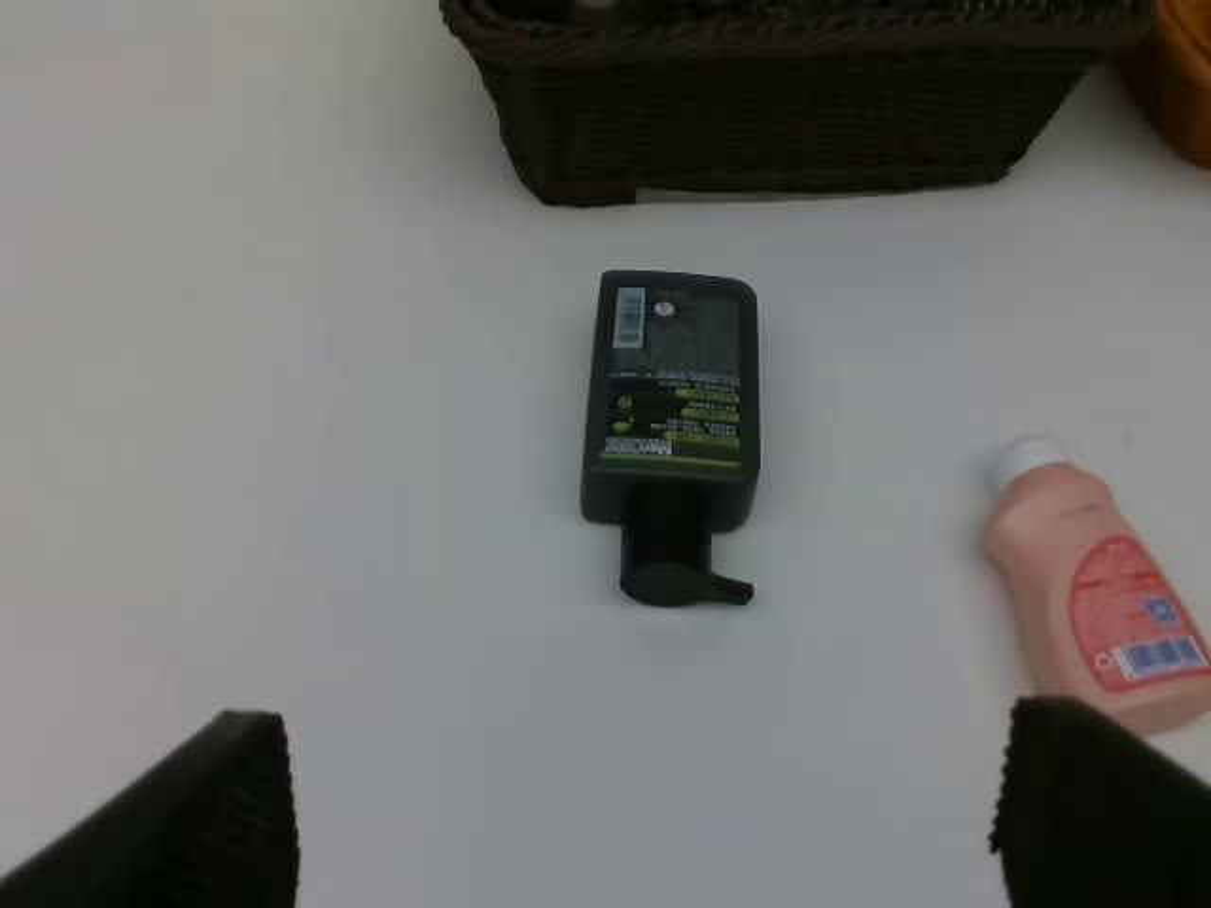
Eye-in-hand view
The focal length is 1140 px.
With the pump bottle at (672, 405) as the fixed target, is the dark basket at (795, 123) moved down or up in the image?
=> down
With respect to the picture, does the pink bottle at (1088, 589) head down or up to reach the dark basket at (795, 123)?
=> up
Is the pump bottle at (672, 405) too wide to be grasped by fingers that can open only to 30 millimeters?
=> yes
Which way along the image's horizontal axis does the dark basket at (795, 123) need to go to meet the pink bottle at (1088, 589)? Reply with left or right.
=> right
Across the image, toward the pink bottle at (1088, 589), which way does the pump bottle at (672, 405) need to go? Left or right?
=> right
